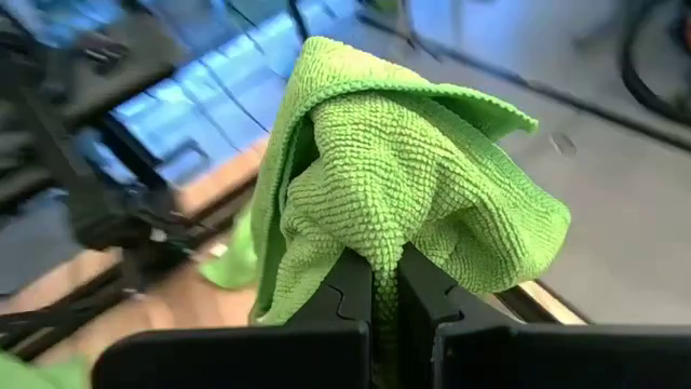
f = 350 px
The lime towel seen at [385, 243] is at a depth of nine centimetres.
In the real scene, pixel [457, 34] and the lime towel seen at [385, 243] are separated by two hundred fifty-seven centimetres, point to point.
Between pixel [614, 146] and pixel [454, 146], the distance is one hundred seventy-five centimetres.
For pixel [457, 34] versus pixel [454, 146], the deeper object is pixel [457, 34].
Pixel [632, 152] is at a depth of one hundred forty-three centimetres.
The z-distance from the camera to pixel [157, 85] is eighty-one centimetres.
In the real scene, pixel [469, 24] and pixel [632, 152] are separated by one hundred thirty-nine centimetres, point to point.
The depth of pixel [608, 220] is one hundred twenty-nine centimetres.
